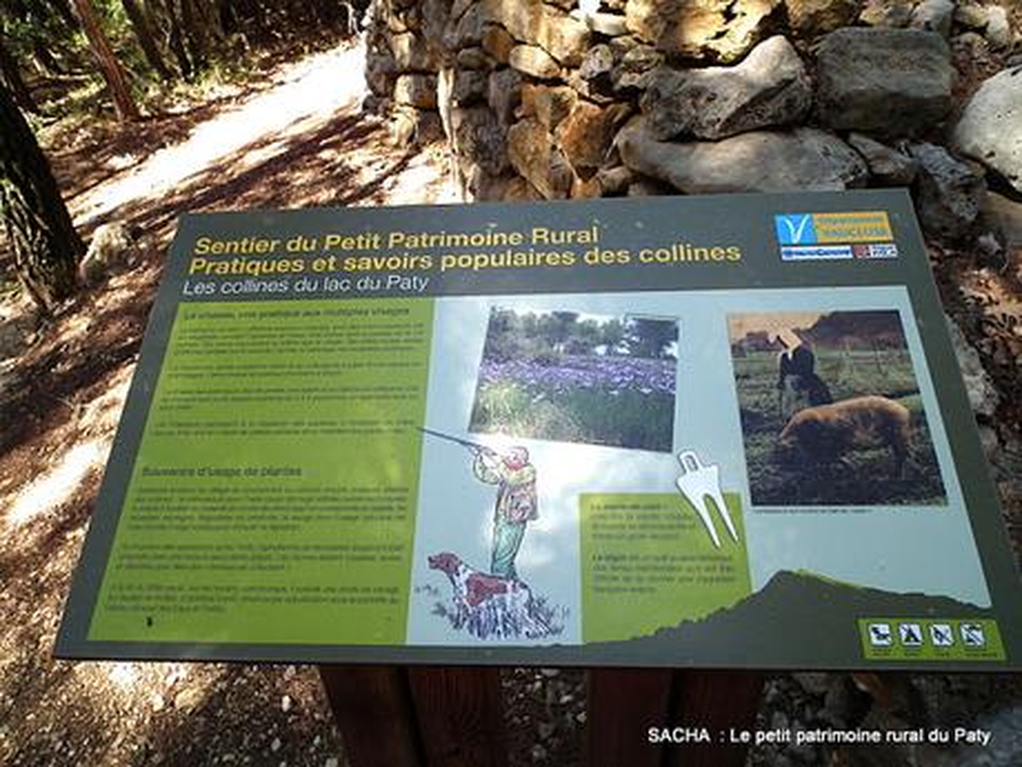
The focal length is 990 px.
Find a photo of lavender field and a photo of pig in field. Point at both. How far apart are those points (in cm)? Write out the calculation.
Photo of lavender field: at (578, 379), depth ≈ 105.6 cm
Photo of pig in field: at (832, 410), depth ≈ 101.6 cm
Gap in the image plane ≈ 25.8 cm
Depth gap = 105.6 - 101.6 = 4.0 cm
Straight-line distance = √(gap in the image plane² + depth gap²) = √(25.8² + 4.0²) = 26.1 cm
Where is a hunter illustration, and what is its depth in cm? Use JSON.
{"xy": [503, 581], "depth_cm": 97.5}
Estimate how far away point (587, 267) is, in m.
1.112
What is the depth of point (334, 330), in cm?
110.3
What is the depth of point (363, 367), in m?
1.072
